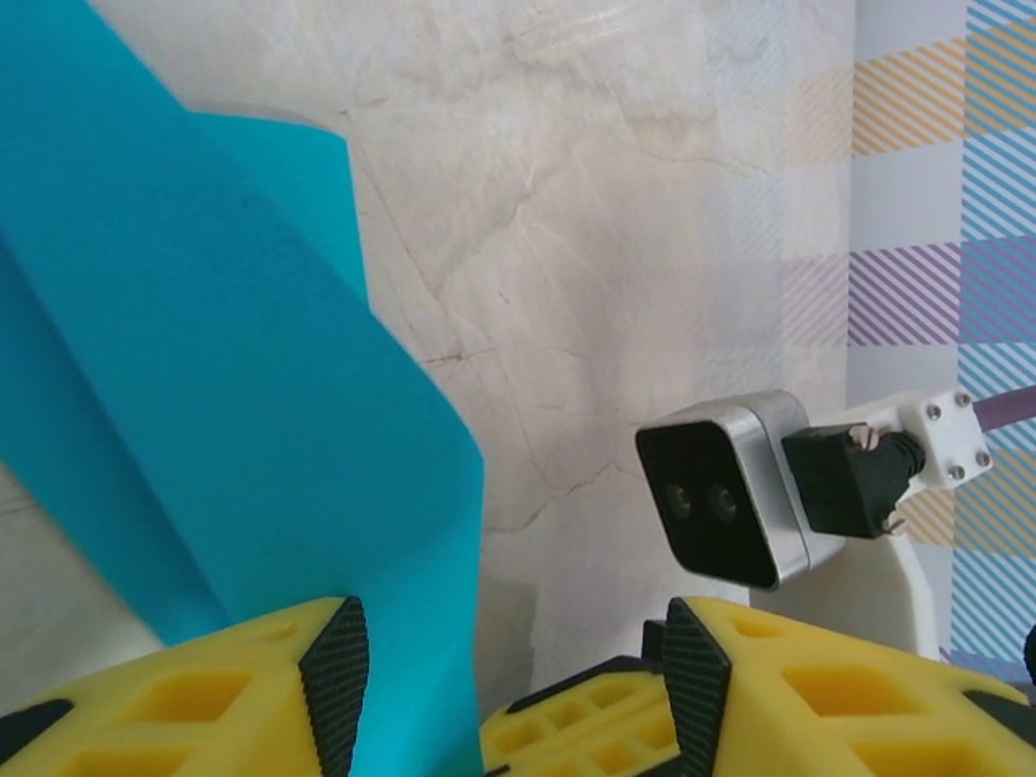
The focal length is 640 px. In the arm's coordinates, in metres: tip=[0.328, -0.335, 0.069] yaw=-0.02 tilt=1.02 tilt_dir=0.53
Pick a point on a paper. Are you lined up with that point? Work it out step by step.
Paper: at (212, 358)
Where the gripper would land if lowered vertically: (366, 593)
Gap right in the image: about -0.024 m
Gap up in the image: about 0.041 m
Image right, in the arm's axes = (cos(yaw), sin(yaw)) = (cos(-0.02), sin(-0.02)) = (1.000, -0.020)
Image up, in the arm's axes = (-sin(yaw), cos(yaw)) = (0.020, 1.000)
Move = gap right * image right + gap up * image up = -0.024 * (1.000, -0.020) + 0.041 * (0.020, 1.000) = (-0.023, 0.041) m
New position = tip + move = (0.328, -0.335) + (-0.023, 0.041) = (0.305, -0.294) m
Length of the move = sqrt((-0.023)^2 + 0.041^2) = 0.047 m
Lined up (within 0.02 m)? 0.047 >= 0.02, so no
